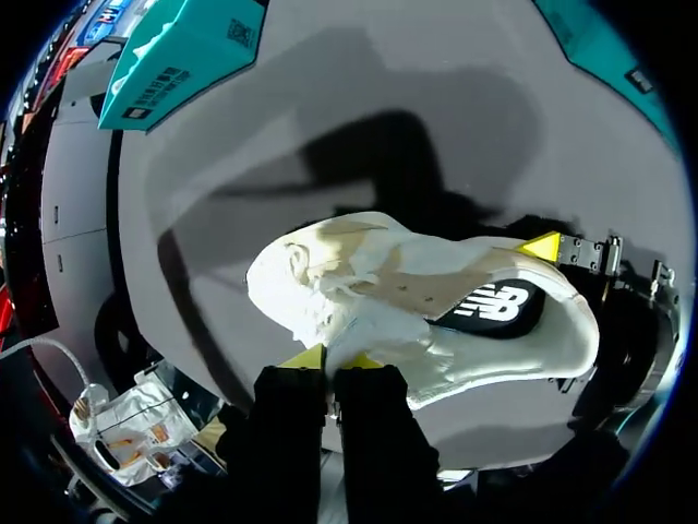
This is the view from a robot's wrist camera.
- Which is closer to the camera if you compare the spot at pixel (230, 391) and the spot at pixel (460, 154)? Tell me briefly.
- The spot at pixel (460, 154) is nearer the lens.
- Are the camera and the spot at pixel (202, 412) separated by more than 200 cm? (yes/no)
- no
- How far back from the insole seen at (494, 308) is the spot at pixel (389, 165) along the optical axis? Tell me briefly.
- Roughly 4.4 cm farther from the camera.
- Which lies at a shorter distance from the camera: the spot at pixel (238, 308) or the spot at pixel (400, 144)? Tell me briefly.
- The closer one is the spot at pixel (400, 144).
